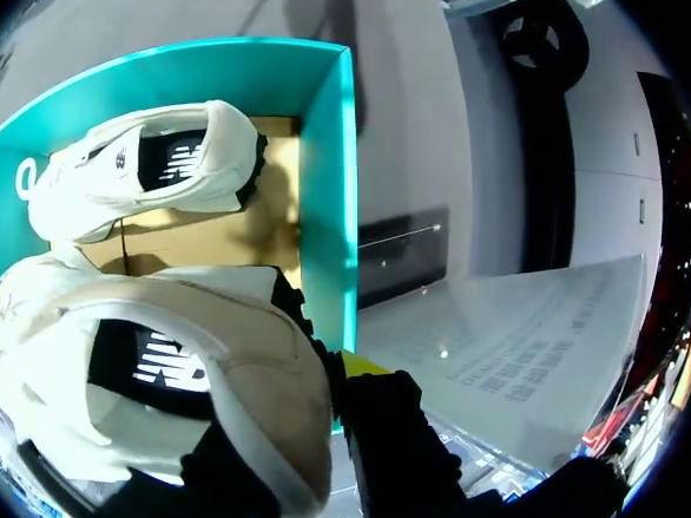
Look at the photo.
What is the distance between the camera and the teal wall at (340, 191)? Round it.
15 cm from the camera.
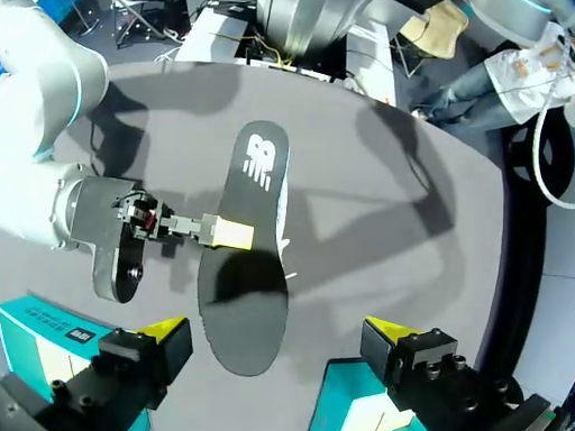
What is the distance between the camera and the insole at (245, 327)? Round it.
20 cm from the camera.
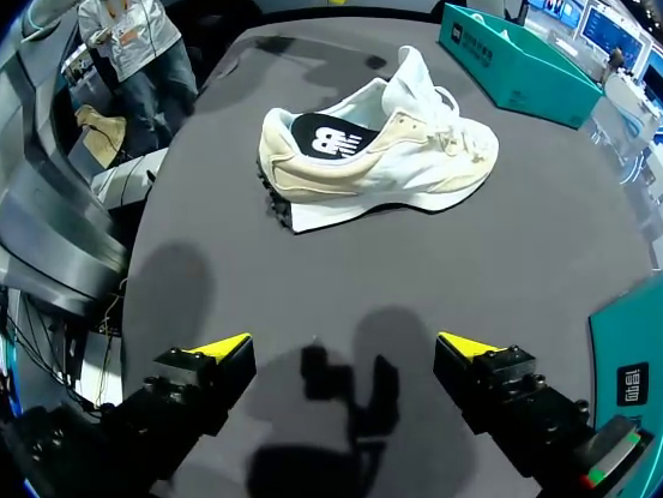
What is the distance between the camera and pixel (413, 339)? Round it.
22 cm from the camera.
